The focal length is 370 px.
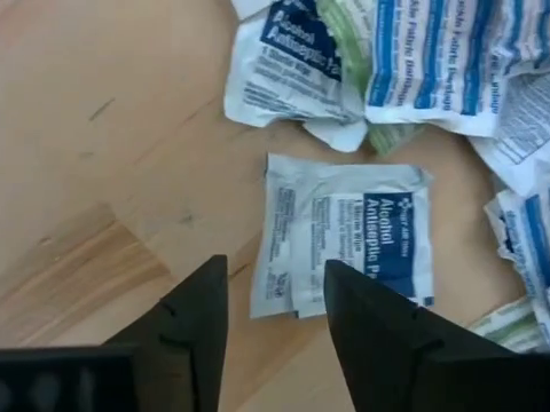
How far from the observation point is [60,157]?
0.335 ft

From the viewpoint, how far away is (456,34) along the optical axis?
11.9 cm

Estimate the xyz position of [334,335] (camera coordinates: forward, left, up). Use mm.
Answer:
(98, -15, -34)

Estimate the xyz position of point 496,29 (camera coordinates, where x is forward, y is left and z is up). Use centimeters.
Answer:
(11.9, -6.8, 5.5)

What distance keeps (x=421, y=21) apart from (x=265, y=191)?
0.069 metres

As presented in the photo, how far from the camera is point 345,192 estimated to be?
12.5cm

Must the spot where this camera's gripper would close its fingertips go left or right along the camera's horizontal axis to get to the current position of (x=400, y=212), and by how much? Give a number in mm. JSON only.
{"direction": "right", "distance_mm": 41}

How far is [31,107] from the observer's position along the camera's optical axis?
0.098 meters

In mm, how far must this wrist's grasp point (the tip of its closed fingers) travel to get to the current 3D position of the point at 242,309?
25

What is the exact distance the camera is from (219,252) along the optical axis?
119 mm

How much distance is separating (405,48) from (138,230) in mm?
97

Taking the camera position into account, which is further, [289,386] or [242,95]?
[289,386]

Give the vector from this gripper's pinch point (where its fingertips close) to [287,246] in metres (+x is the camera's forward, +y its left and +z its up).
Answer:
(0.013, -0.002, 0.007)

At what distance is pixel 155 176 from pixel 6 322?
0.209 feet

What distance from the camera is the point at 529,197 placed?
5.35 inches

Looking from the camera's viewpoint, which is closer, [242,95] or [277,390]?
[242,95]

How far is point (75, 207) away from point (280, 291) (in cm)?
7.0

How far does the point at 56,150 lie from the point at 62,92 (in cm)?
1.6

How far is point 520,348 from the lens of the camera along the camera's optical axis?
153 millimetres

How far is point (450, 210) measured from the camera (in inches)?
5.47

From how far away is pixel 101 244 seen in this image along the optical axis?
109 millimetres

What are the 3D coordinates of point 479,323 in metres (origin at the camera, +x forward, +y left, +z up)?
(0.150, -0.080, -0.046)

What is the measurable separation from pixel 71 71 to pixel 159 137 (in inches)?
1.17

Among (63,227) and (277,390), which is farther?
(277,390)

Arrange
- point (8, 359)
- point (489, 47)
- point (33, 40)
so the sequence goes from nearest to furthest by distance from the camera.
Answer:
point (8, 359) → point (33, 40) → point (489, 47)

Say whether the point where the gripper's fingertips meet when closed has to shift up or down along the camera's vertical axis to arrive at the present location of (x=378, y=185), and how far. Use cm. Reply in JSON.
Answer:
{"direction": "up", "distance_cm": 2.7}

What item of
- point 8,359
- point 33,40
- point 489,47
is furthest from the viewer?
point 489,47
